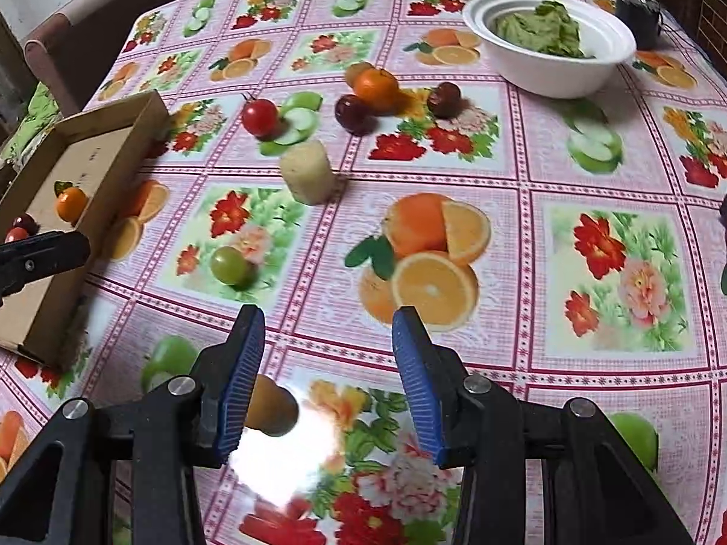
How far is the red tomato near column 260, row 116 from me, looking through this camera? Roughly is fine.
The depth is 29 cm.
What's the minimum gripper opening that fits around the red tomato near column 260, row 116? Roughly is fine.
I'd estimate 3 cm.
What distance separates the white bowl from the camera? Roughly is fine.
Looks like 22 cm.
